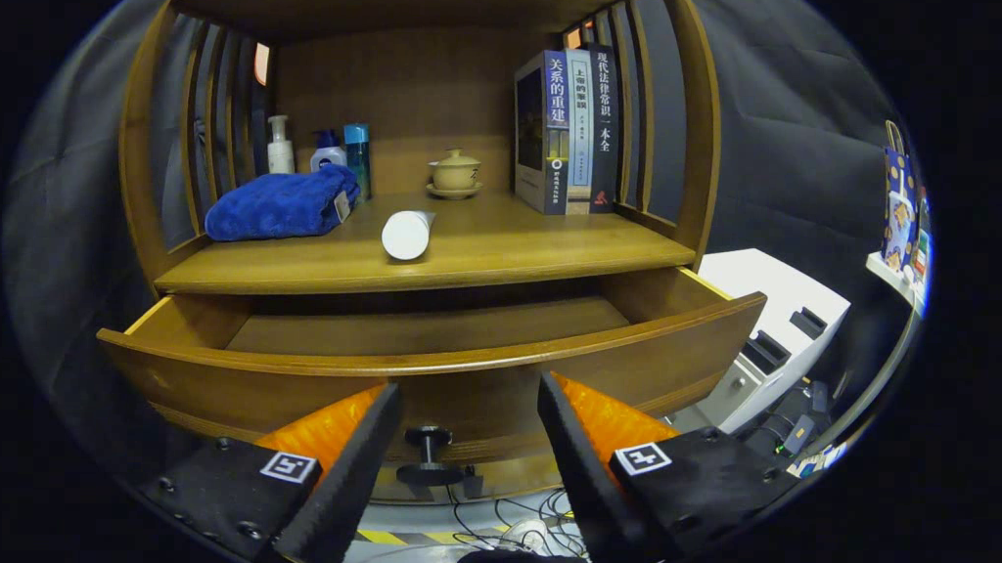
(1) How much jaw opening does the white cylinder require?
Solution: approx. 3.9 centimeters
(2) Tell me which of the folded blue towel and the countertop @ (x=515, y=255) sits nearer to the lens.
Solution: the countertop
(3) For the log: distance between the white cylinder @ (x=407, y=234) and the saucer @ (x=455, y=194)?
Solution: approx. 26.2 centimeters
